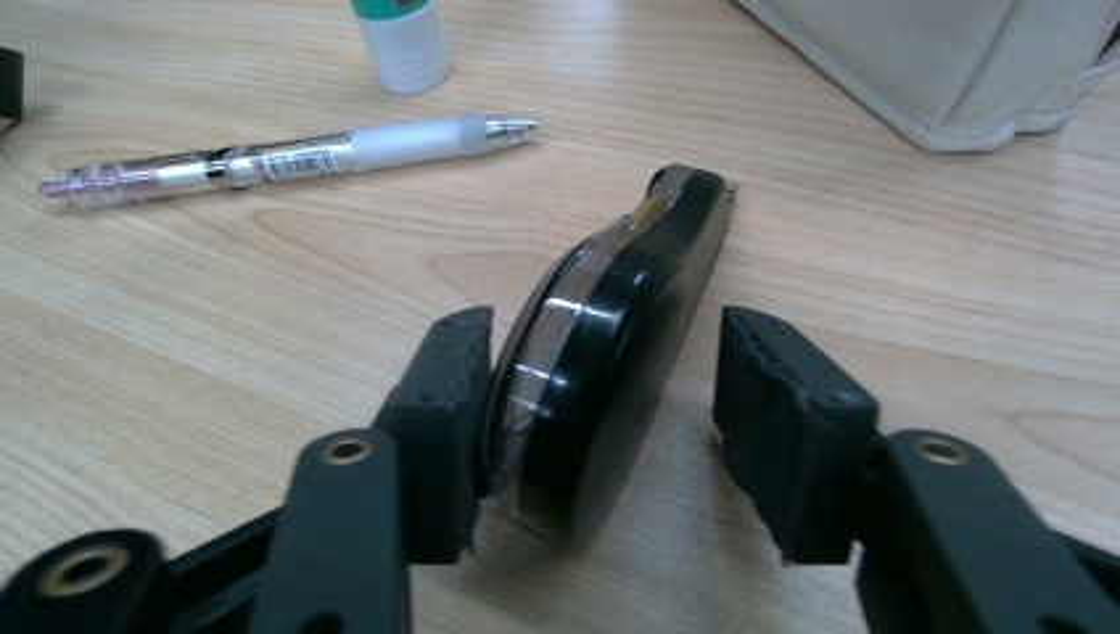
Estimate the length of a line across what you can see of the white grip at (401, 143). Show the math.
True size ~ 3.8 cm
Endpoints: (352, 151), (485, 132)
Apparent size = sqrt((485 - 352)**2 + (151 - 132)**2) = 134 px
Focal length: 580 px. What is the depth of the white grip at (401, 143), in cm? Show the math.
Depth = focal length * true size / apparent size = 580 * 3.8 / 134 = 16.4 cm
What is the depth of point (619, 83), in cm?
18.3
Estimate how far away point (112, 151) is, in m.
0.19
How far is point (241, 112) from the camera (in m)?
0.20
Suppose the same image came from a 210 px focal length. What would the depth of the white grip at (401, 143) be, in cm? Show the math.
Depth = focal length * true size / apparent size = 210 * 3.8 / 134 = 6.0 cm
